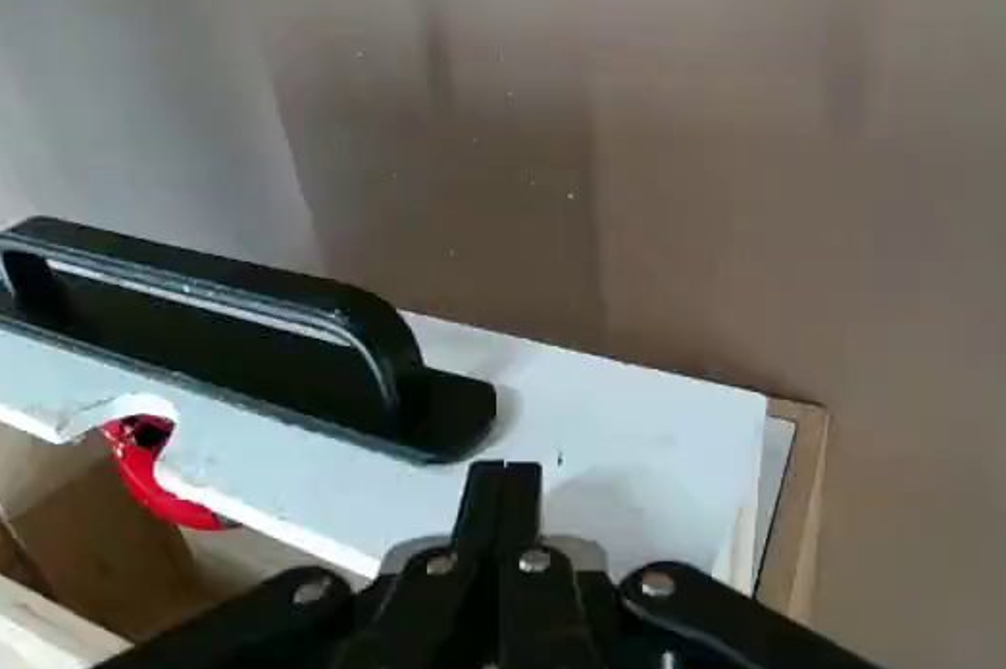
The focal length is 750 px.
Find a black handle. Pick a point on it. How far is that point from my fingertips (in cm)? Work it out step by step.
Where the fingertips would meet: at (511, 494), depth ≈ 15.6 cm
Black handle: at (204, 327), depth ≈ 22.1 cm
Forward = object depth - fingertip depth = 22.1 - 15.6 = 6.5 cm
Right of the fingertips ≈ -9.5 cm
Down from the fingertips ≈ -2.7 cm
Straight-line distance = sqrt(forward^2 + right^2 + down^2) = sqrt(6.5^2 + (-9.5)^2 + (-2.7)^2) = 11.8 cm
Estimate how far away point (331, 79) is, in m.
0.36
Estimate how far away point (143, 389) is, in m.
0.21
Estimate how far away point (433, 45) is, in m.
0.32
